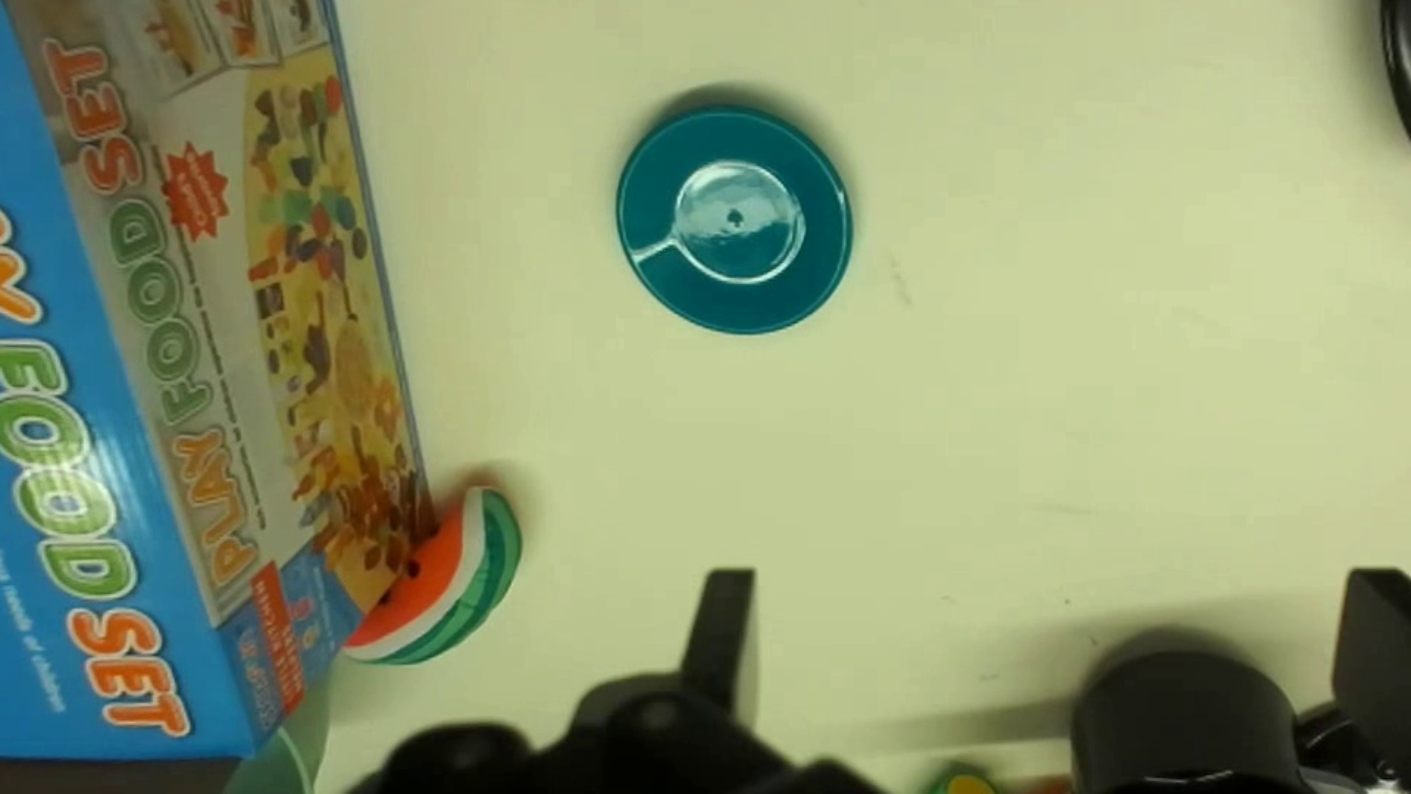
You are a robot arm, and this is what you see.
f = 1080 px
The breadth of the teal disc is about 9.8 centimetres.
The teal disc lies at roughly 44.7 centimetres from the camera.
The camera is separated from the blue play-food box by 36.6 centimetres.
